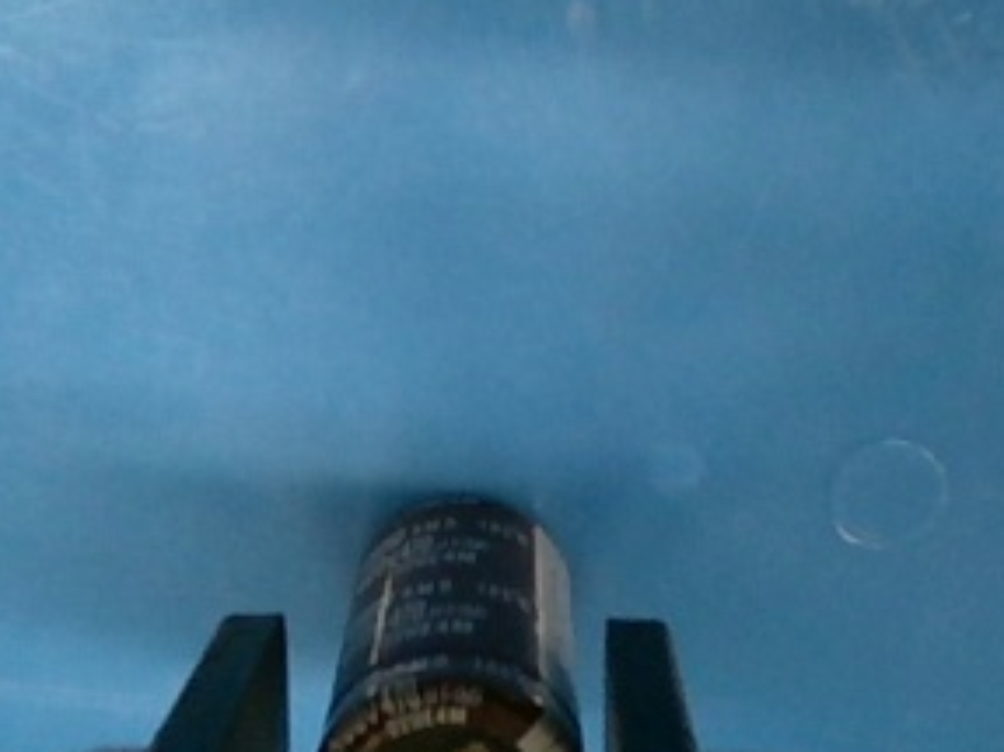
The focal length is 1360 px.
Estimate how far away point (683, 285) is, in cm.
17.9
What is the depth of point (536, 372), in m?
0.18
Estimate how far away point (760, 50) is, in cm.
17.1
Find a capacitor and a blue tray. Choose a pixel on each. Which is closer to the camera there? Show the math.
Capacitor: pixel (442, 739), depth ≈ 14.2 cm
Blue tray: pixel (442, 8), depth ≈ 16.9 cm
Compare the depths: 14.2 < 16.9
Closer: capacitor
